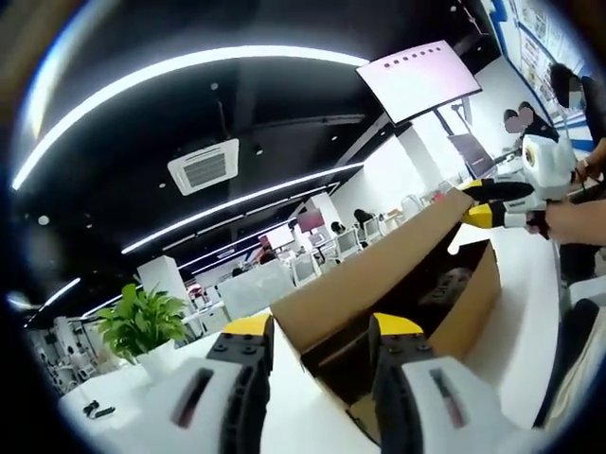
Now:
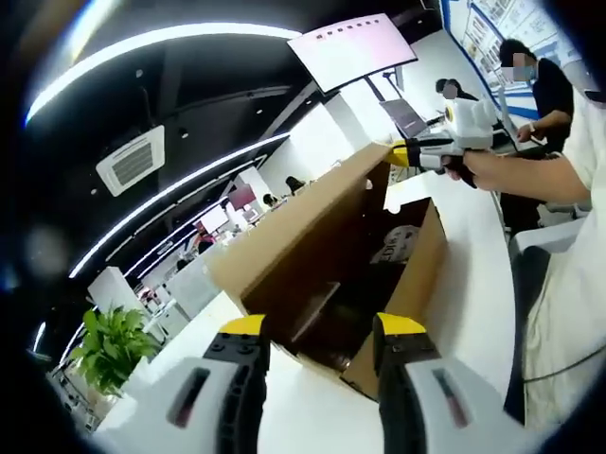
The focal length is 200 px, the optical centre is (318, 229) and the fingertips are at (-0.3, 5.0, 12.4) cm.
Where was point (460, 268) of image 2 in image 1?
[512, 319]
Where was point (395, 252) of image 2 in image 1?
[445, 294]
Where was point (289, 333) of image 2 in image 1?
[318, 356]
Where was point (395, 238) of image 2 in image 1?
[448, 281]
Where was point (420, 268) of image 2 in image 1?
[466, 313]
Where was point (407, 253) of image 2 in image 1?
[456, 296]
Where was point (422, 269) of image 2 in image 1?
[468, 315]
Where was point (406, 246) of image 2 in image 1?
[457, 289]
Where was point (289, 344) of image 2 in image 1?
[313, 367]
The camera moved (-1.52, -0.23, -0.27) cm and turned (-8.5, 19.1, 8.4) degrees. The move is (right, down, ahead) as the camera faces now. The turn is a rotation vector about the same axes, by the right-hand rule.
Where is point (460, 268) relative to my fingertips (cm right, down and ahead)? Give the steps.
Same point in image 1: (512, 319)
Lens distortion: too large to triangulate
Depth: about 23.9 cm
Right of the camera: about 21.3 cm
Down from the camera: about 5.7 cm
Offset = (right, down, depth) - fingertips = (21.3, 5.7, 23.9) - (-0.3, 5.0, 12.4) = (21.6, 0.7, 11.5) cm
Would the fingertips close on that exact spot? no
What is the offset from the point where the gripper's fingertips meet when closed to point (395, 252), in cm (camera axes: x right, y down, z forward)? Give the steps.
Same point in image 1: (445, 294)
Lens distortion: too large to triangulate
Depth: about 27.2 cm
Right of the camera: about 11.1 cm
Down from the camera: about 3.2 cm
Offset = (right, down, depth) - fingertips = (11.1, 3.2, 27.2) - (-0.3, 5.0, 12.4) = (11.4, -1.8, 14.8) cm
Would the fingertips close on that exact spot? no
